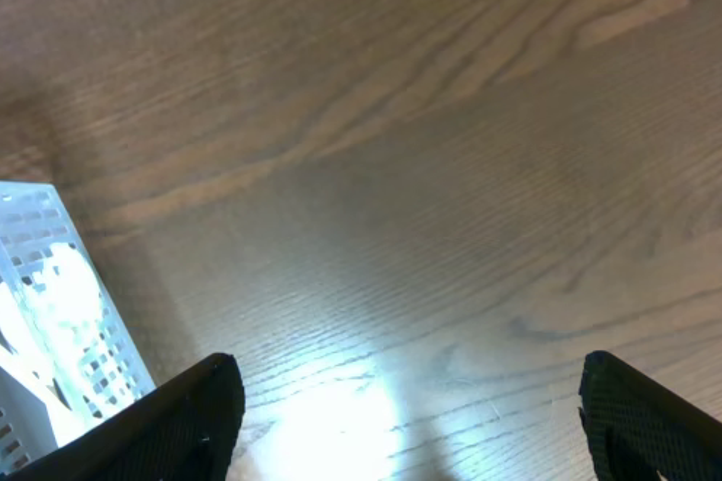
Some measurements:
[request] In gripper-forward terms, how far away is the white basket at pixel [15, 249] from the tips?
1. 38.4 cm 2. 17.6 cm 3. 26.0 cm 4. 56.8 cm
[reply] 2.
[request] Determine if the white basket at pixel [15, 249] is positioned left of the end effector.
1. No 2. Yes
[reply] 2.
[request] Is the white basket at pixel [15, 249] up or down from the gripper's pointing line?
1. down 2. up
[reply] 1.
